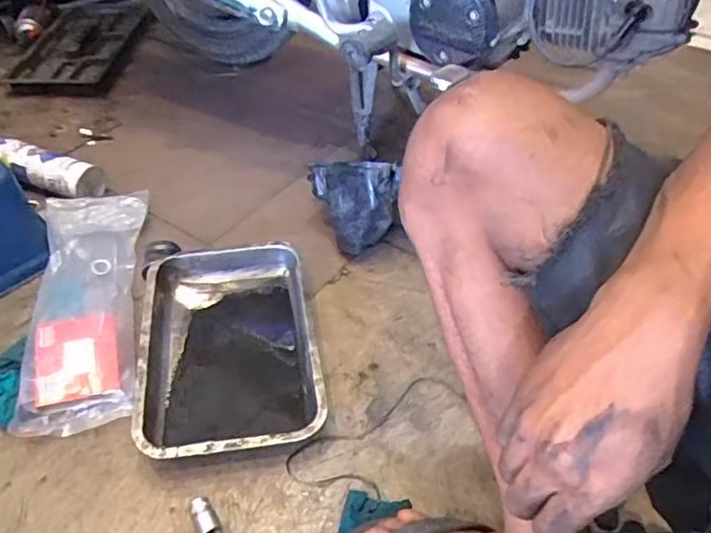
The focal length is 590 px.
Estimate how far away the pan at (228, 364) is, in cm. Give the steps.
Opposite edges: (228, 248), (228, 452)
Actual span: about 26.5 cm
Span in pixels = 452 - 248 = 204 px
Distance from the camera = focal length * actual span / span in pixels = 590 * 26.5 / 204 = 76.6 cm
